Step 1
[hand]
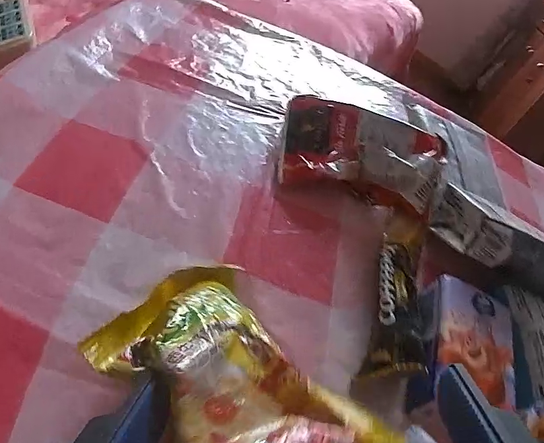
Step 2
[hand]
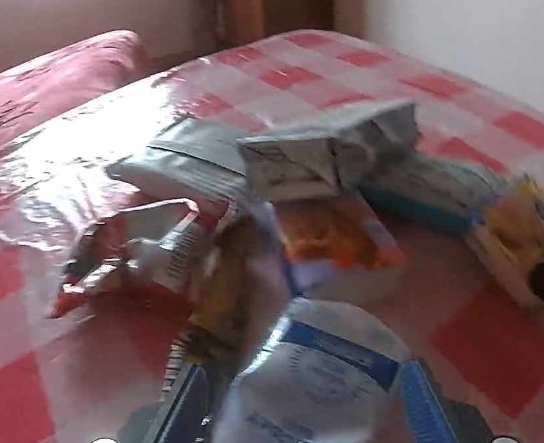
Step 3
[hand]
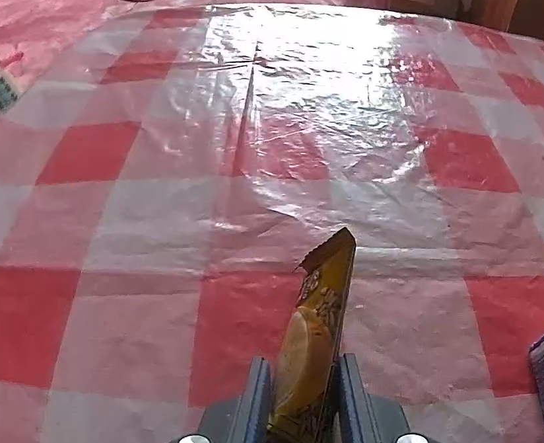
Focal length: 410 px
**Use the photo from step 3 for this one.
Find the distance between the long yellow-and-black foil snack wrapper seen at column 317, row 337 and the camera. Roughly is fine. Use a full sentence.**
The camera sees the long yellow-and-black foil snack wrapper seen at column 317, row 337 at a depth of 12 cm.

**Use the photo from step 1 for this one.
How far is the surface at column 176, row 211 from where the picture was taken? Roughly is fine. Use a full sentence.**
Measured from the camera, the surface at column 176, row 211 is 19 cm away.

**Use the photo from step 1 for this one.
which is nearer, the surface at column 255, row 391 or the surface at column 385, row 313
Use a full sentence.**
In the depth comparison of the surface at column 255, row 391 and the surface at column 385, row 313, the closer one is the surface at column 255, row 391.

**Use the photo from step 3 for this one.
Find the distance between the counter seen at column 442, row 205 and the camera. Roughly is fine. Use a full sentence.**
The distance from the camera to the counter seen at column 442, row 205 is 19 cm.

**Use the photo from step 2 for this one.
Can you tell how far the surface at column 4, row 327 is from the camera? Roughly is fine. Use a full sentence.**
The camera sees the surface at column 4, row 327 at a depth of 20 cm.

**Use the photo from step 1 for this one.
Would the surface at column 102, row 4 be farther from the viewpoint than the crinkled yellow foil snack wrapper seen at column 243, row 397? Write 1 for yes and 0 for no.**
1

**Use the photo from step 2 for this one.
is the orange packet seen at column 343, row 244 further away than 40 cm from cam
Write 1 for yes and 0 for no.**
0

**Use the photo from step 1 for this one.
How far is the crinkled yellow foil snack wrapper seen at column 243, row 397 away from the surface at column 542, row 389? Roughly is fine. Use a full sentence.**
The vector from the crinkled yellow foil snack wrapper seen at column 243, row 397 to the surface at column 542, row 389 has a length of 16 cm.

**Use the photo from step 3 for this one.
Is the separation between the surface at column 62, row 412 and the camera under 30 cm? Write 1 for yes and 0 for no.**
1

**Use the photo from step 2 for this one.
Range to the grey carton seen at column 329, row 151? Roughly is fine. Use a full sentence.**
From the look of it, the grey carton seen at column 329, row 151 is 17 cm from the camera.

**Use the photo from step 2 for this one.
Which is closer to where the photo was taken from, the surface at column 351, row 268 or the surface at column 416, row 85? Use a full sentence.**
Between the surface at column 351, row 268 and the surface at column 416, row 85, the lens is nearest to the surface at column 351, row 268.

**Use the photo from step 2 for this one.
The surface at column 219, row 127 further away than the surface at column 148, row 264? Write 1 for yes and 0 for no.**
1

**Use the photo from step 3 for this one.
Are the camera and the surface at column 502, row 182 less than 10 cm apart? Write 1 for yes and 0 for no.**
0

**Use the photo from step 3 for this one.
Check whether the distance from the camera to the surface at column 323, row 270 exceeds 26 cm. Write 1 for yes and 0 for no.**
0

